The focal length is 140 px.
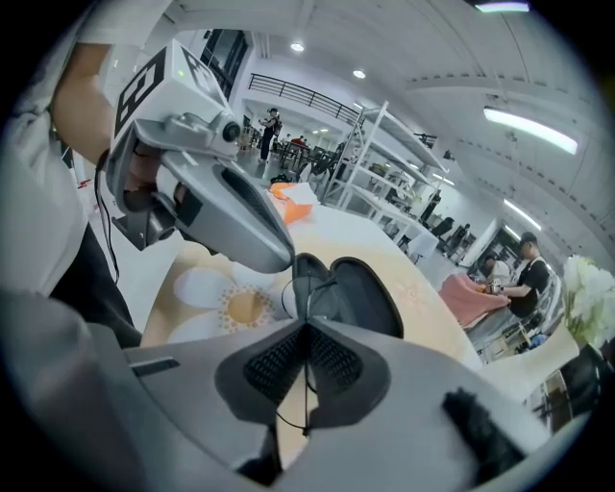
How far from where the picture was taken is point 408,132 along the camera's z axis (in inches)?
61.37

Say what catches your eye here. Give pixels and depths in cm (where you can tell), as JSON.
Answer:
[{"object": "case", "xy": [361, 294], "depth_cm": 21.5}, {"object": "glasses", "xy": [308, 287]}]

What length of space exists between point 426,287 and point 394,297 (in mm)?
174

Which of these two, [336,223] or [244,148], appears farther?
[244,148]

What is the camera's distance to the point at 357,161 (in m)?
1.866

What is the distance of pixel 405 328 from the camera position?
8.21 inches

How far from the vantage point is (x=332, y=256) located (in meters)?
0.312

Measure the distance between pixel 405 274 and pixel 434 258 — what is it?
15.750 feet

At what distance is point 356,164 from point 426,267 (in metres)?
2.672

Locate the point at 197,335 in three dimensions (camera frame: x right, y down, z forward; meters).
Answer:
(-0.116, 0.092, 0.112)

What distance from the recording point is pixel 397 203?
278.6cm

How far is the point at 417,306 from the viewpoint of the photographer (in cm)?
26.6

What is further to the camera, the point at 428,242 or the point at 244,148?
the point at 244,148

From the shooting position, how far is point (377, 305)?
0.196m

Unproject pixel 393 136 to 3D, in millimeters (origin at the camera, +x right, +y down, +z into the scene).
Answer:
(1543, -2034, 2077)

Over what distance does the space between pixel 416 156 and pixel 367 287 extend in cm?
367.0

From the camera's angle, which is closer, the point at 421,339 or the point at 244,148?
the point at 421,339

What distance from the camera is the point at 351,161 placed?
2.203 meters
